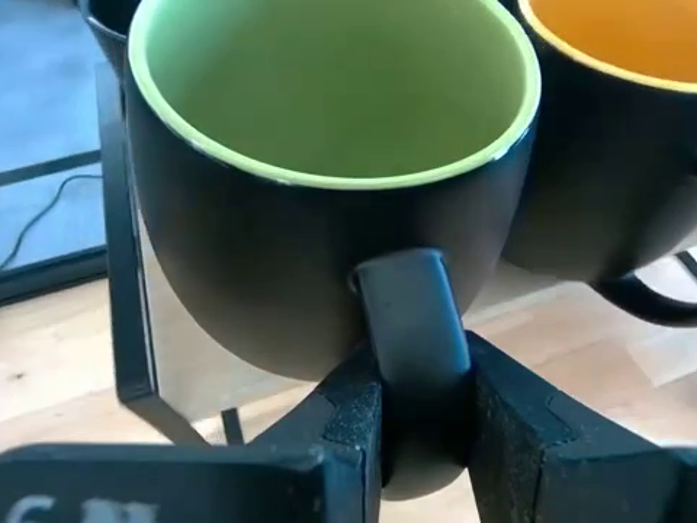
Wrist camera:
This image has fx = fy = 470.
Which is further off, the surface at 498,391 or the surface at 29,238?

The surface at 29,238 is the more distant one.

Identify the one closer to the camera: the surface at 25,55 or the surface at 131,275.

The surface at 131,275, I think.

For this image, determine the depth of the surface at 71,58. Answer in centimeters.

Maybe 187.8 centimeters.

